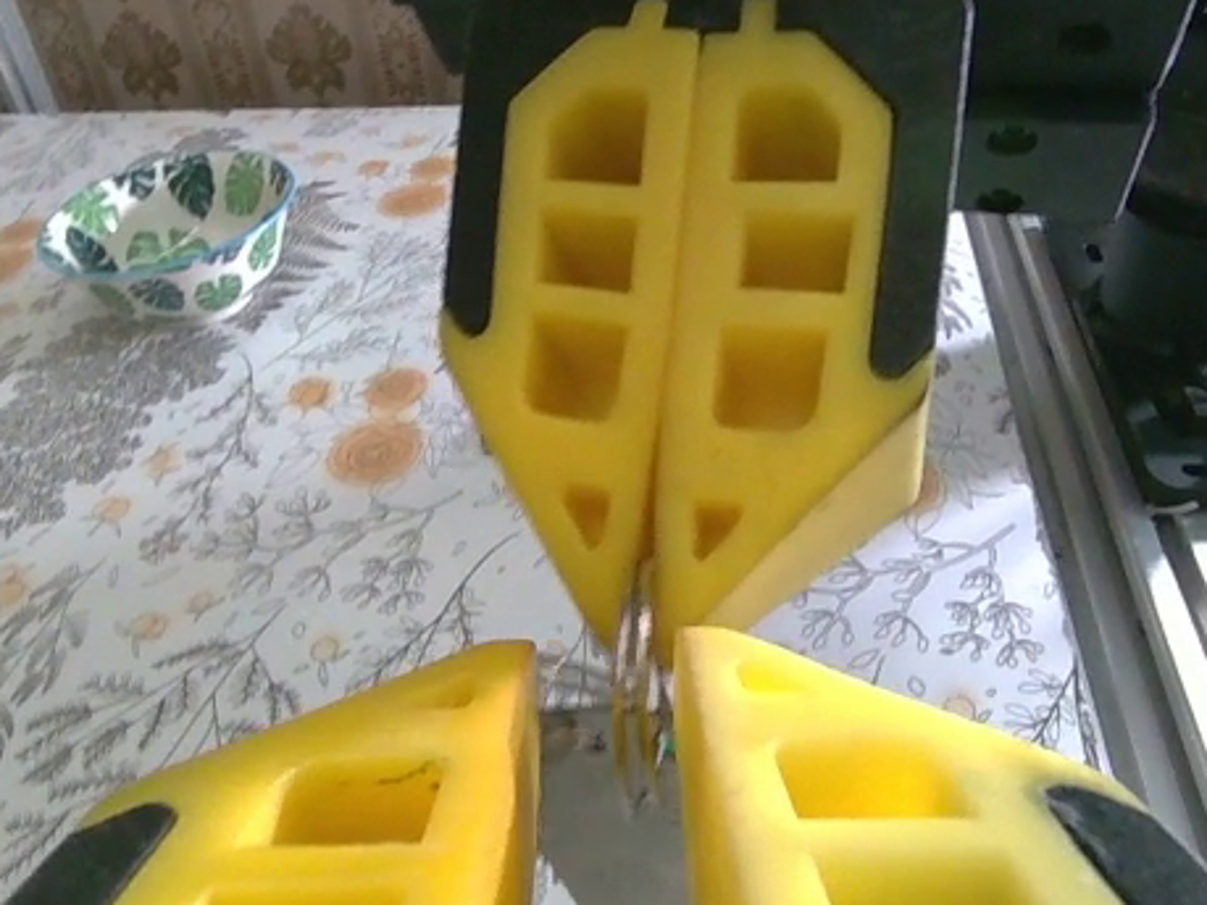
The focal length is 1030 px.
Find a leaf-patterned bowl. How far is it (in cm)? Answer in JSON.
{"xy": [114, 235], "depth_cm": 52.8}
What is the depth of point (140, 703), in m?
0.329
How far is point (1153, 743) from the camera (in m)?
0.289
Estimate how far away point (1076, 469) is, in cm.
38.0
